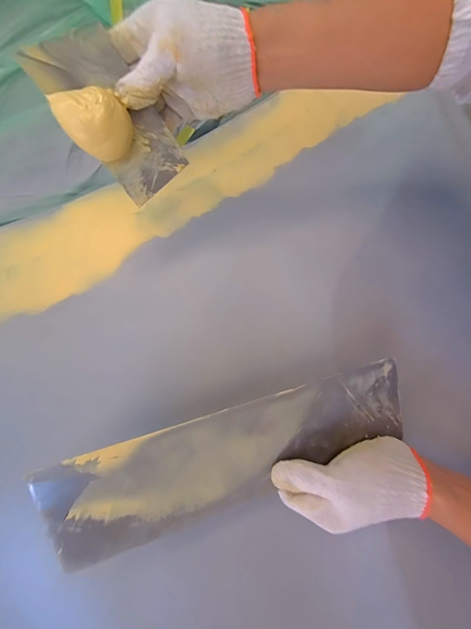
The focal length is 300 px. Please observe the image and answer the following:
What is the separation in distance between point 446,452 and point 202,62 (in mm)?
476

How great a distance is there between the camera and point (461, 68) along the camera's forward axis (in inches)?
10.36

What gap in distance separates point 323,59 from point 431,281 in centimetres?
30.6

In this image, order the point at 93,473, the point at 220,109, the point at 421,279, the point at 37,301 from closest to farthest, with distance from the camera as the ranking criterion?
the point at 93,473
the point at 220,109
the point at 37,301
the point at 421,279

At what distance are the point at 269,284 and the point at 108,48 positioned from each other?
0.29 meters

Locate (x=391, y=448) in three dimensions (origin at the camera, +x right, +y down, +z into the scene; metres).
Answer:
(0.146, 0.125, 0.280)

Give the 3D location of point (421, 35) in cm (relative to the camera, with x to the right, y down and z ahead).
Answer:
(15.4, -23.1, 24.8)

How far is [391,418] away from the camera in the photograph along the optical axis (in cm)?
31.6

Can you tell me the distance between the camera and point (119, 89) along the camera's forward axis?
0.856 ft

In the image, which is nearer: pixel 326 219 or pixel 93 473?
pixel 93 473

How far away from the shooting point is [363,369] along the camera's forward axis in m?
0.30

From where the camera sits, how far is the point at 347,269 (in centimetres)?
42.1

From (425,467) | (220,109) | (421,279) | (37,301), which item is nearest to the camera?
(425,467)

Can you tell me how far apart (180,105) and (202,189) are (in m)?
0.11

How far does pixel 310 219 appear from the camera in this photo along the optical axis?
418 millimetres

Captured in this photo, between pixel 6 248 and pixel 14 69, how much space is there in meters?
0.24

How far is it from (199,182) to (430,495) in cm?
42.2

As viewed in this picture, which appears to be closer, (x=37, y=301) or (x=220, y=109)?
(x=220, y=109)

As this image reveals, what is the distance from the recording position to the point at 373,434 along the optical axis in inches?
12.25

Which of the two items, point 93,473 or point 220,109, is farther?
point 220,109

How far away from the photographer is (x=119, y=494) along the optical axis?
249 millimetres

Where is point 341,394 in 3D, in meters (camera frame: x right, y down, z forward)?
(0.105, 0.079, 0.295)

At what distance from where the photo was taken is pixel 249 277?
412mm
